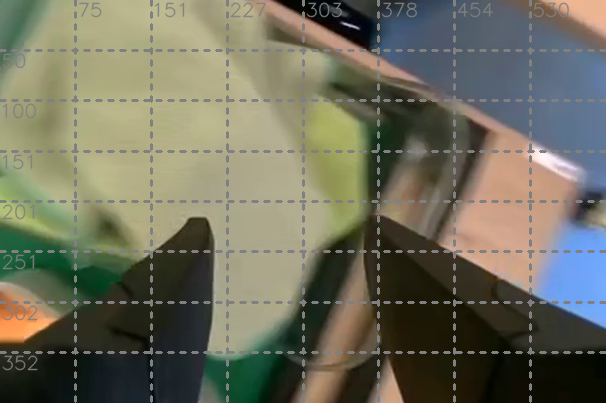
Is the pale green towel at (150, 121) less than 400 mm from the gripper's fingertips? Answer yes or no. yes
